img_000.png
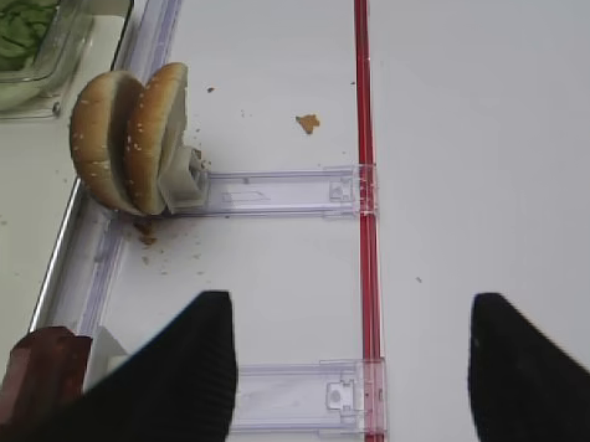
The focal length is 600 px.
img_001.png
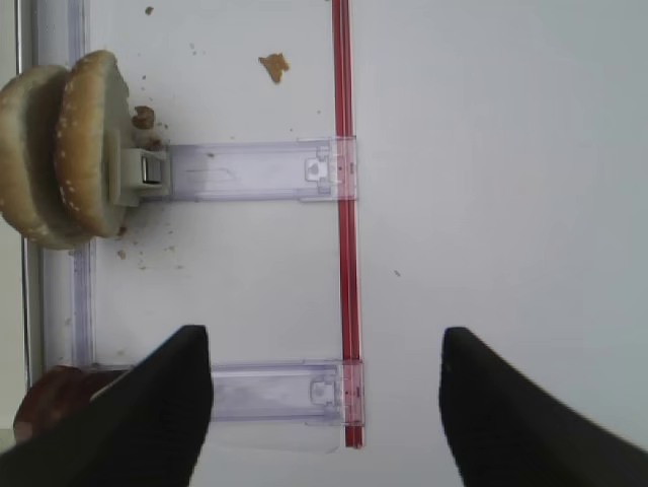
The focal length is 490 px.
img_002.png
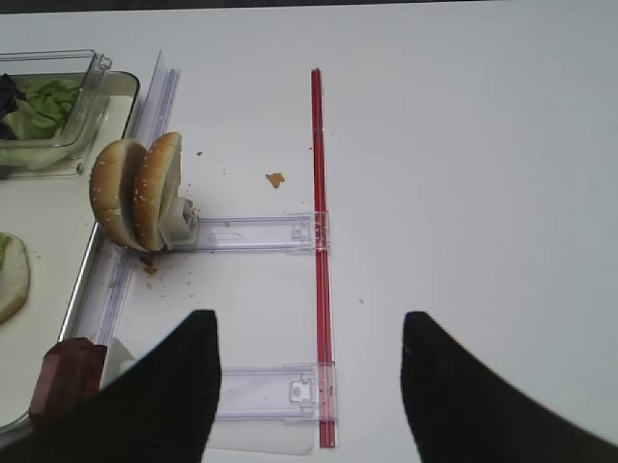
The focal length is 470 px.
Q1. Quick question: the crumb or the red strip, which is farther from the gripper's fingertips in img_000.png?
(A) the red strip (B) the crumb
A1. B

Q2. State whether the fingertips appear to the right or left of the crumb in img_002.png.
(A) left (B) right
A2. B

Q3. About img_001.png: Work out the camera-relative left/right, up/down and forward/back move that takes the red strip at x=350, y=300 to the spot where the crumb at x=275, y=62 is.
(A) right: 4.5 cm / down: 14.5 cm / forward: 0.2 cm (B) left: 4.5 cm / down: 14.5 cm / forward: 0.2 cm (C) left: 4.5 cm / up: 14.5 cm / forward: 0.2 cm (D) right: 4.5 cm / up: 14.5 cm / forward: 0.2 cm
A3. C

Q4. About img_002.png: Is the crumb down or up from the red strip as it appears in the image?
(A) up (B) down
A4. A

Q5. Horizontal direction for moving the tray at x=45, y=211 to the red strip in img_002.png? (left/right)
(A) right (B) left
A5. A

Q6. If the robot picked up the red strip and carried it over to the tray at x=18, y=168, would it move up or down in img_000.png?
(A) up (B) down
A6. A

